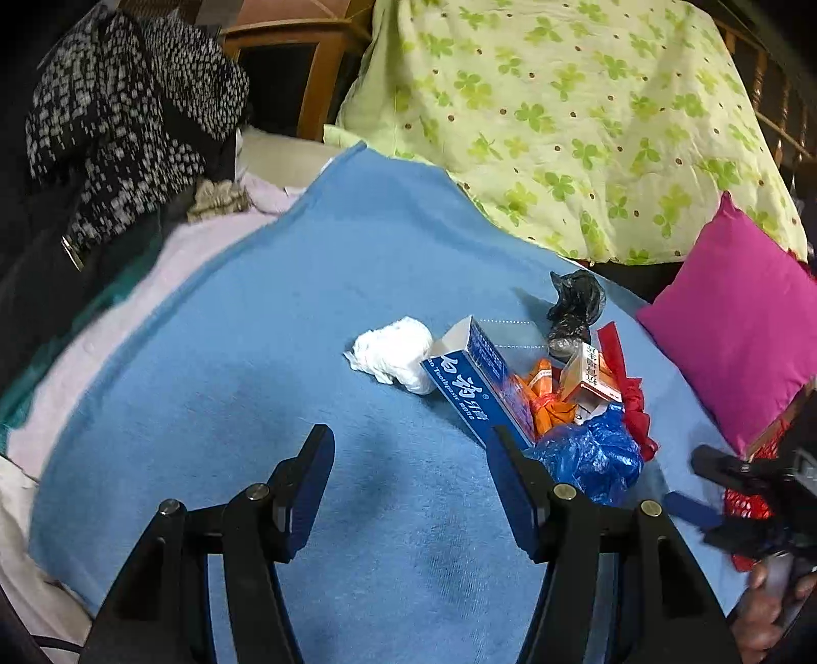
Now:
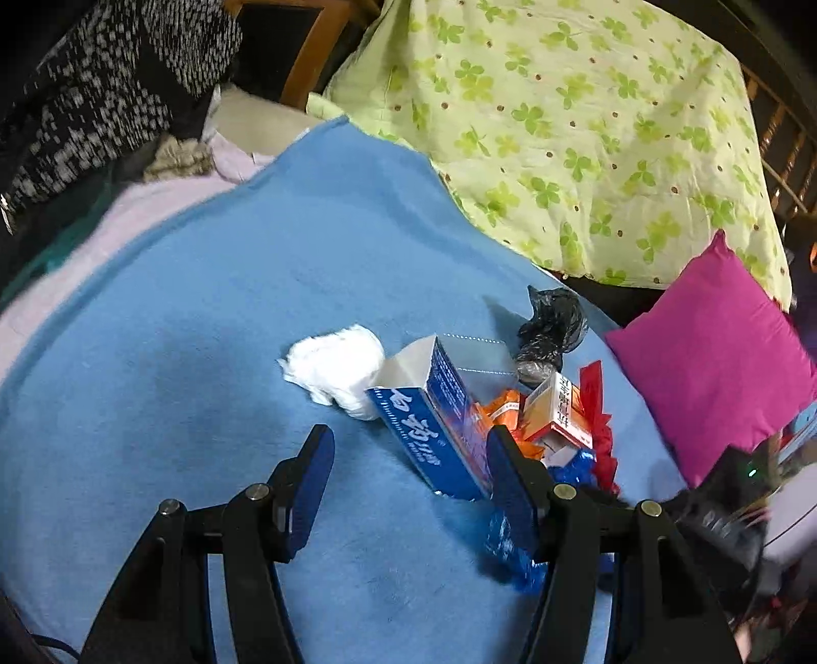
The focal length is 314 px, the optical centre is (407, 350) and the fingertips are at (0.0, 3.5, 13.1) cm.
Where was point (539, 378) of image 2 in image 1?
[570, 351]
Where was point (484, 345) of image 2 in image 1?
[517, 326]
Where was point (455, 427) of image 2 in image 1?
[497, 385]
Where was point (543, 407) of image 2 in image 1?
[573, 374]
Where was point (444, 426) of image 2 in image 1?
[487, 382]
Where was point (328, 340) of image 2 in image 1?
[385, 331]
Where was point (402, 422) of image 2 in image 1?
[452, 384]
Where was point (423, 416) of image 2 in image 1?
[468, 374]
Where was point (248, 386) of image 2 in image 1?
[320, 377]
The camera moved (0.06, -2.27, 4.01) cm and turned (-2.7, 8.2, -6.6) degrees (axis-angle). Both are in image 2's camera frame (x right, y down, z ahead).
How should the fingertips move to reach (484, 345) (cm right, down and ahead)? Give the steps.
Same point in image 1: (517, 326)
Lens distortion: small
With the camera's turn undone = (517, 326) rotated by (2.7, -8.2, 6.6) degrees = (472, 322)
Shift in y = 322 - 345 = -23 px
Pixels from centre = 322 - 350 = -28 px
Depth = (focal length * move down - pixels from centre * move ahead) / shift = (314 * (-2.27) - (-28) * 4.01) / (-23) = (-712.78 - (-112.28)) / (-23) = -600.5 / (-23) = 26.1 cm
Right of the camera = (x - centre x) * depth / focal length = (484 - 407) * 26.1 / 314 = 6.4 cm
Down from the camera = (y - centre y) * depth / focal length = (345 - 350) * 26.1 / 314 = -0.4 cm
Offset = (right, down, depth) - fingertips = (6.4, -0.4, 26.1) - (0.0, 3.5, 13.1) = (6.4, -3.9, 13.0) cm
Would closing now pinch that exact spot? no
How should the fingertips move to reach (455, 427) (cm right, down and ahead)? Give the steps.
Same point in image 1: (497, 385)
Lens distortion: small
With the camera's turn undone = (497, 385) rotated by (2.7, -8.2, 6.6) degrees = (446, 377)
Shift in y = 377 - 427 = -50 px
Pixels from centre = 377 - 350 = 27 px
Depth = (focal length * move down - pixels from centre * move ahead) / shift = (314 * (-2.27) - 27 * 4.01) / (-50) = (-712.78 - 108.27) / (-50) = -821.05 / (-50) = 16.4 cm
Right of the camera = (x - centre x) * depth / focal length = (455 - 407) * 16.4 / 314 = 2.5 cm
Down from the camera = (y - centre y) * depth / focal length = (427 - 350) * 16.4 / 314 = 4.0 cm
Offset = (right, down, depth) - fingertips = (2.5, 4.0, 16.4) - (0.0, 3.5, 13.1) = (2.5, 0.5, 3.3) cm
Would closing now pinch that exact spot? no
